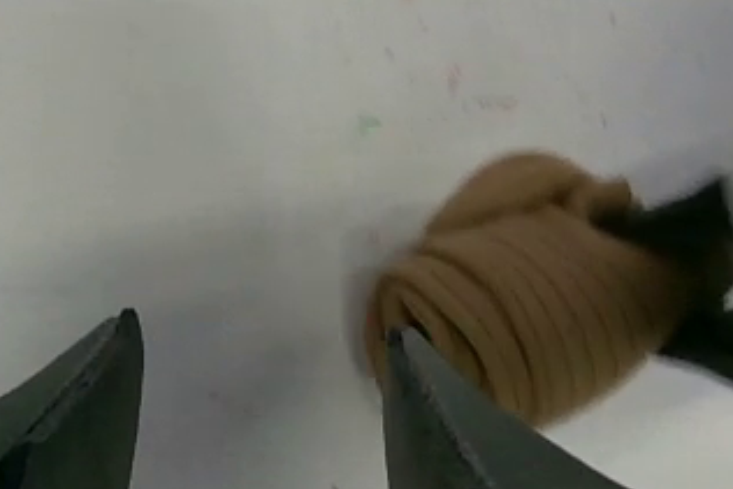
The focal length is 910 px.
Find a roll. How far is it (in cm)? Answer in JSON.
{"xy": [534, 288], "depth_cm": 20.5}
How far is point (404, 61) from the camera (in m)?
0.244
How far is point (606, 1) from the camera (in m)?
0.278
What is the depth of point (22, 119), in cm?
19.9
